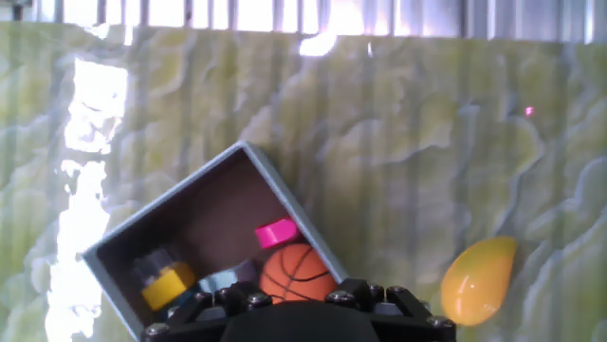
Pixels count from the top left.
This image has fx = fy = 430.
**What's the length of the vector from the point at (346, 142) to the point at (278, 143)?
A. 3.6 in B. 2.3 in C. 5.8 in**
B

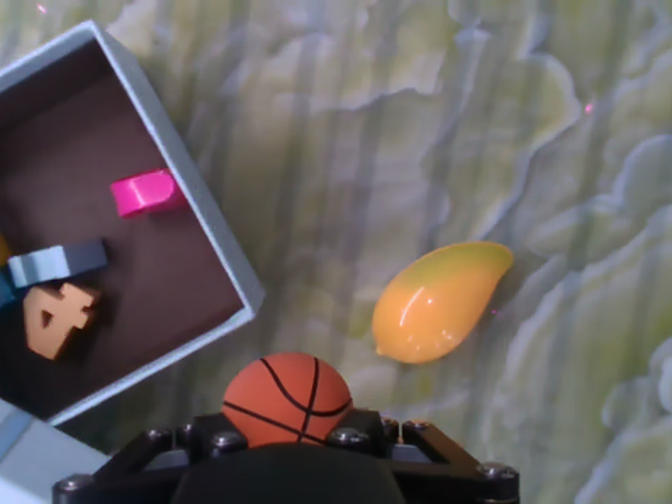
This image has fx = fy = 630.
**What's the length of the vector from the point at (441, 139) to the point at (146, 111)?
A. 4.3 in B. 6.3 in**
B

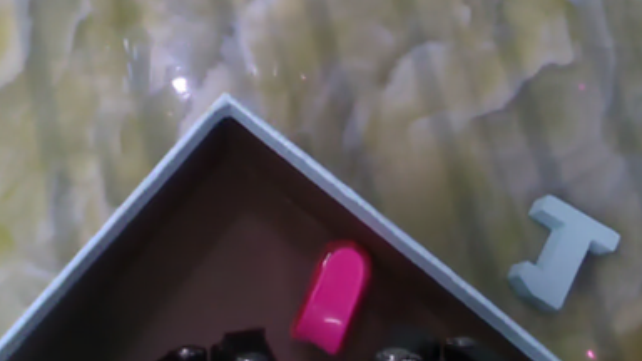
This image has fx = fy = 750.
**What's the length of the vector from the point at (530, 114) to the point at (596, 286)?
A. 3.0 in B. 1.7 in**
A

